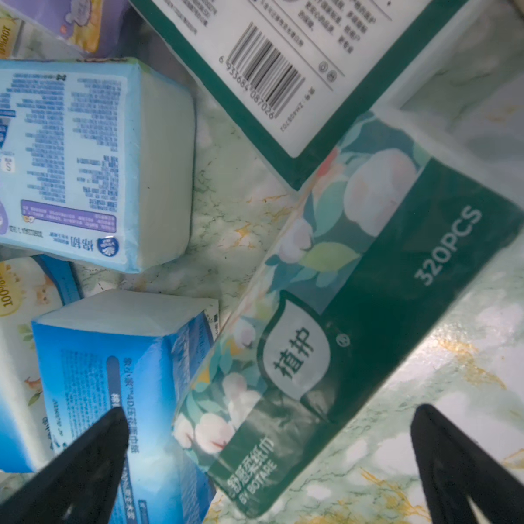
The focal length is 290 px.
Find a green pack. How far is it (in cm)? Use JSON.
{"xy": [372, 294], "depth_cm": 8.7}
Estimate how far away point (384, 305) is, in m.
0.087
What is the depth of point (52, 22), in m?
0.145
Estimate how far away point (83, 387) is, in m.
0.158
